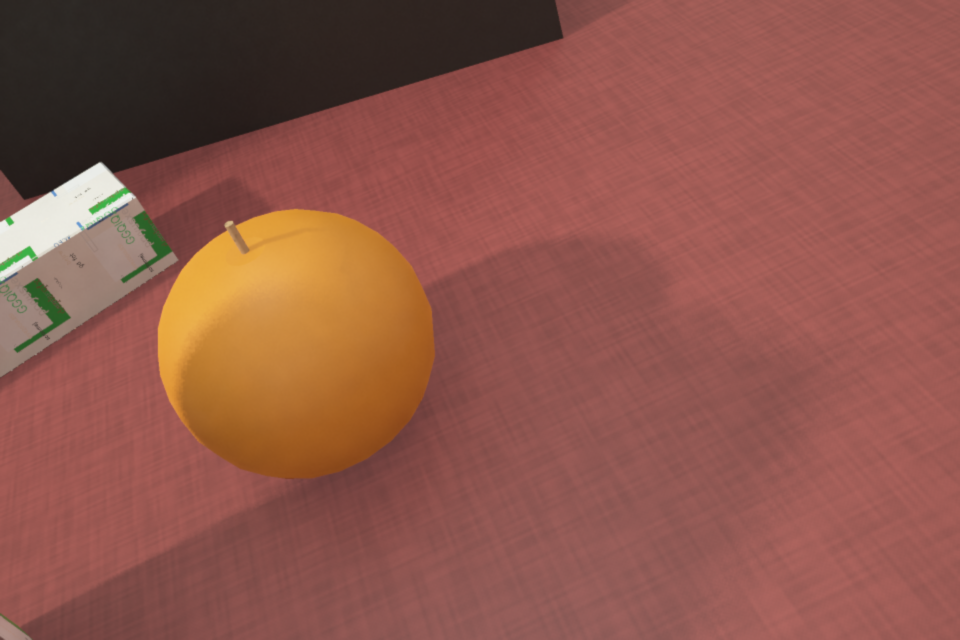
- Along the viewing direction, how far away is the spot at (803, 96) in mm? Use a full sentence.
- From the viewpoint of this photo, the spot at (803, 96) is 357 mm away.
- camera to the spot at (163, 42) distance pls
Answer in mm. Use a full sentence.
- The spot at (163, 42) appears at a camera distance of 425 mm.
- please estimate depth for the spot at (445, 481)
Answer in mm. Use a full sentence.
- From the viewpoint of this photo, the spot at (445, 481) is 271 mm away.
